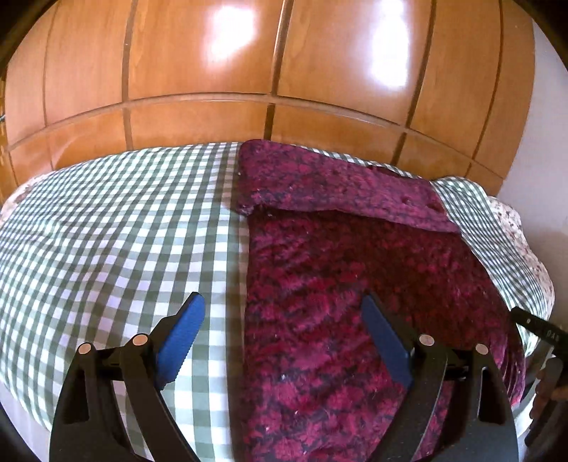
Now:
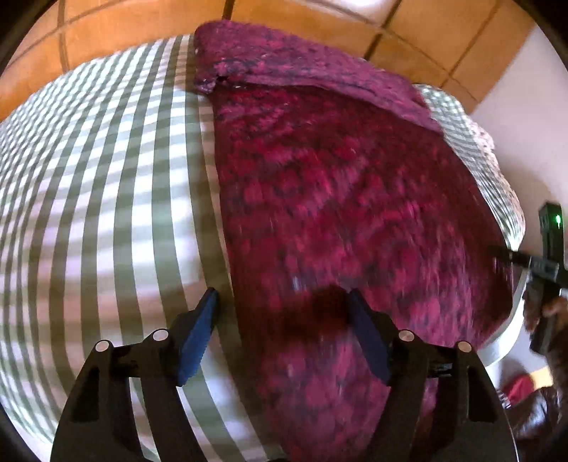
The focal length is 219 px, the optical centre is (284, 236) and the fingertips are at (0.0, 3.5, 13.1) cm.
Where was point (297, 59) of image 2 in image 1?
[319, 188]
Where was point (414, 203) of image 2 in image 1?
[407, 316]
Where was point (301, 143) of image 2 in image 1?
[312, 271]
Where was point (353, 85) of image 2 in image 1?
[368, 207]
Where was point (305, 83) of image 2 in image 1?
[326, 209]
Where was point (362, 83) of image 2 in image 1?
[377, 204]
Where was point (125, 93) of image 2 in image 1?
[181, 198]
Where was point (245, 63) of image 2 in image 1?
[275, 195]
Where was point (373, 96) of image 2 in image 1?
[387, 213]
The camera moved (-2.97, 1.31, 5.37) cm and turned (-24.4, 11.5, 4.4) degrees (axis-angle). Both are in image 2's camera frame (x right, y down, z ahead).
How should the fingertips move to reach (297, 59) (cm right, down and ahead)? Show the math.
In image 1: (319, 188)
Lens distortion: too large to triangulate
Depth ≈ 17.9 cm
Right of the camera ≈ 1.4 cm
Down from the camera ≈ -19.1 cm
Offset = (right, down, depth) − fingertips = (1.4, -19.1, 17.9) − (0.0, 3.5, 13.1) = (1.4, -22.6, 4.8) cm
Would closing now pinch that exact spot? no
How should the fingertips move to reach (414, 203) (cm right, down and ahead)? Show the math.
In image 1: (407, 316)
Lens distortion: noticeable, but triangulation still works here
Corrected for the turn = (407, 316) rotated by (24.4, -11.5, -4.4) degrees = (351, 210)
Disparity in x = 351 − 414 = -63 px
Pixels from centre = 351 − 284 = 67 px
Depth = (focal length × move right − pixels from centre × move ahead) ÷ disparity = (219 × (-2.97) − 67 × 5.37) ÷ (-63) = (-650.43 − 359.79) ÷ (-63) = -1010.22 ÷ (-63) = 16.0 cm
Right of the camera ≈ 10.9 cm
Down from the camera ≈ -2.8 cm
Offset = (right, down, depth) − fingertips = (10.9, -2.8, 16.0) − (0.0, 3.5, 13.1) = (10.9, -6.3, 2.9) cm
Would closing now pinch that exact spot? no
